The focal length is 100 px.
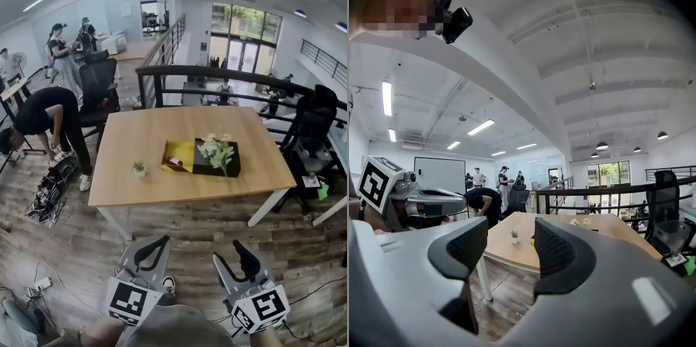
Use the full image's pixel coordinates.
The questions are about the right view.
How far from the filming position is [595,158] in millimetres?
6382

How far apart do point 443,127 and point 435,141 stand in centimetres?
155.4

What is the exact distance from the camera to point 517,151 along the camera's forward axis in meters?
6.68

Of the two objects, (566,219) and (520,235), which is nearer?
(520,235)

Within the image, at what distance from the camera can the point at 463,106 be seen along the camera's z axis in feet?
8.87

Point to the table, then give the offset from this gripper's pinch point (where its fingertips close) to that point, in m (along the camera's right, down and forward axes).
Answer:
[525, 252], offset (0.051, 0.446, 0.452)

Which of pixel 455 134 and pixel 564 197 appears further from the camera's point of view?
pixel 455 134

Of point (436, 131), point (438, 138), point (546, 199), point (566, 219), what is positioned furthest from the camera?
point (438, 138)

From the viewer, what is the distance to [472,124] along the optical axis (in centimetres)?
396.1

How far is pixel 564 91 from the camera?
2727 millimetres

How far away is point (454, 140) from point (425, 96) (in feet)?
12.32

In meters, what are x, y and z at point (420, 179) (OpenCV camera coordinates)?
(-2.102, 0.138, 1.511)

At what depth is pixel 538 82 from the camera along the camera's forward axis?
210.8 centimetres

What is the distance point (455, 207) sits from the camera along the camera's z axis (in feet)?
0.53

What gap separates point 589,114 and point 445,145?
7.63 metres

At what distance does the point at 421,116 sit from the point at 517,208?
459.5 centimetres

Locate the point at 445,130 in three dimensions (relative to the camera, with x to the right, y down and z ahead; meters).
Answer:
(-3.674, -2.095, 3.901)

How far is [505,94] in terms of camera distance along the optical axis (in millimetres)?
1004
